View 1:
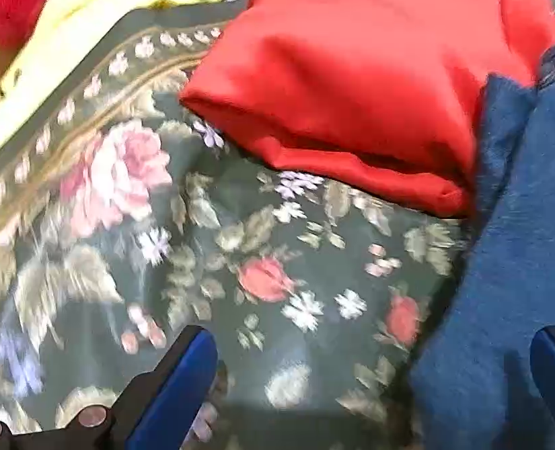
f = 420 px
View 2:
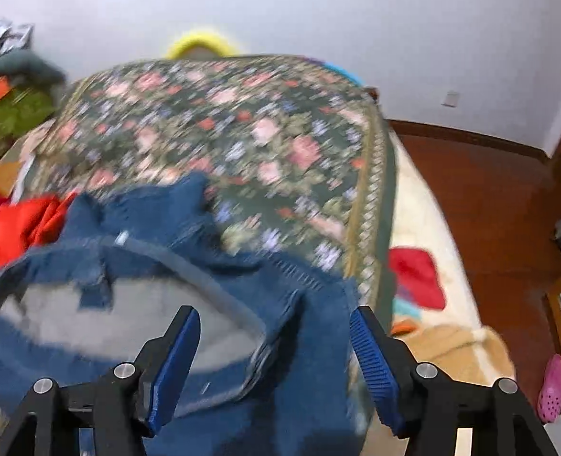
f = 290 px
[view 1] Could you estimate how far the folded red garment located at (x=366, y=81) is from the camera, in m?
About 0.177 m.

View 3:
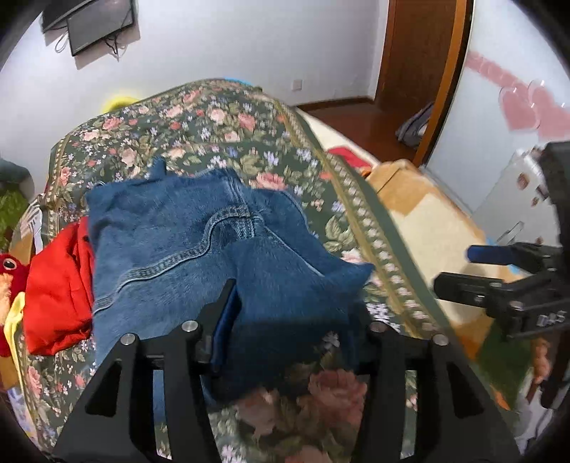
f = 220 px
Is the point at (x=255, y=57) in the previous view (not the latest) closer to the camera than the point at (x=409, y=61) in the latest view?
Yes.

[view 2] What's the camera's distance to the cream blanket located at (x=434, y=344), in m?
About 0.250 m.

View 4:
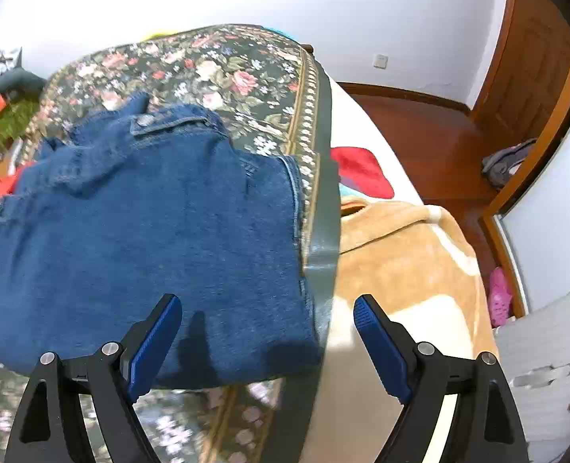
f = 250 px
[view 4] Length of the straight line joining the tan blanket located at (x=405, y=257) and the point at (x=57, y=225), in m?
About 0.335 m.

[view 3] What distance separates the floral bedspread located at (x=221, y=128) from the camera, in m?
About 0.429 m.

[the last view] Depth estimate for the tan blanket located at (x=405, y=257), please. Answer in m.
About 0.190 m.

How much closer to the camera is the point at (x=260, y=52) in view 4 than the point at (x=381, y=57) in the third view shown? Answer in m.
0.996 m.

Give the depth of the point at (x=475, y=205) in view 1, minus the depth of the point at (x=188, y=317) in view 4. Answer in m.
0.030 m.

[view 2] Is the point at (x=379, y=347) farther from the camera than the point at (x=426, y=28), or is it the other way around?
The point at (x=426, y=28).

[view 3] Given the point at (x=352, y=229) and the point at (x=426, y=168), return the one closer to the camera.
The point at (x=352, y=229).

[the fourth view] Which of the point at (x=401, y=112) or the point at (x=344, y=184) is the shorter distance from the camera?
The point at (x=344, y=184).

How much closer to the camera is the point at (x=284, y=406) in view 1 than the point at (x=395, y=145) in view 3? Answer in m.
1.230 m.

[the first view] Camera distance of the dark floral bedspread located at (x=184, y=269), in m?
About 0.175 m.

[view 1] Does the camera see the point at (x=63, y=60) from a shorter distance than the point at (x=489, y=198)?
No.

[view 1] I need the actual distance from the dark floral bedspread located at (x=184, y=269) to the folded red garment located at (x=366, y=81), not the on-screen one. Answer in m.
About 0.116 m.

